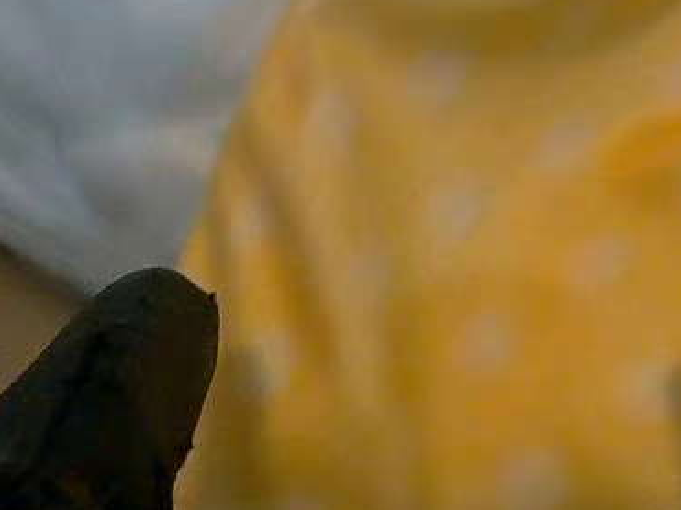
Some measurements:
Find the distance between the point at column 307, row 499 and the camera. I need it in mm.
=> Somewhere near 126 mm.
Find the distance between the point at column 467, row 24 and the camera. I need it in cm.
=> Roughly 14.3 cm.
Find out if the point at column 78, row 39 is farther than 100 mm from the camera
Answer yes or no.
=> Yes.
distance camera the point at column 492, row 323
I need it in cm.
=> The camera is 13.4 cm from the point at column 492, row 323.
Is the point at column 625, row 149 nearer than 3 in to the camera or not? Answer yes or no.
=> No.
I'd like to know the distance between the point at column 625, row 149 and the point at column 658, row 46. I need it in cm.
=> 2.1 cm
